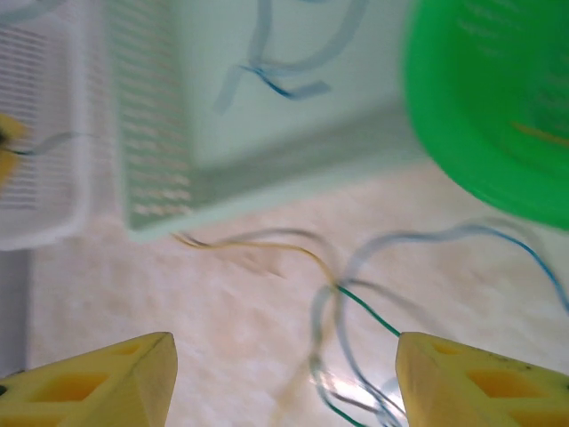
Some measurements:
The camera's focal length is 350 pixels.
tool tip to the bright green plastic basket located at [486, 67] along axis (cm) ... 11.0
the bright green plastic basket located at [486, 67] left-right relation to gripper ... right
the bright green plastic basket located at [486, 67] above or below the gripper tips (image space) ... above
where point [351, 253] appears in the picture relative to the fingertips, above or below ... above
